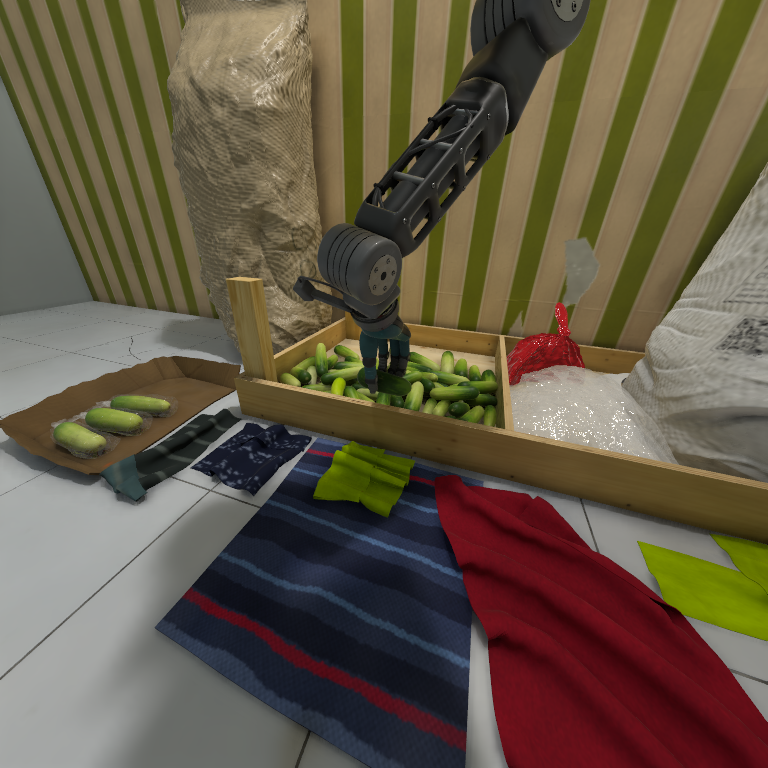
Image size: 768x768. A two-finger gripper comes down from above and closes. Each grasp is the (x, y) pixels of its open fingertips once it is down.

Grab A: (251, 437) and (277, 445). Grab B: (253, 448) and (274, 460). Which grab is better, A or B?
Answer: A

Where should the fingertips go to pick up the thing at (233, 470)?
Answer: [[246, 438], [275, 448]]

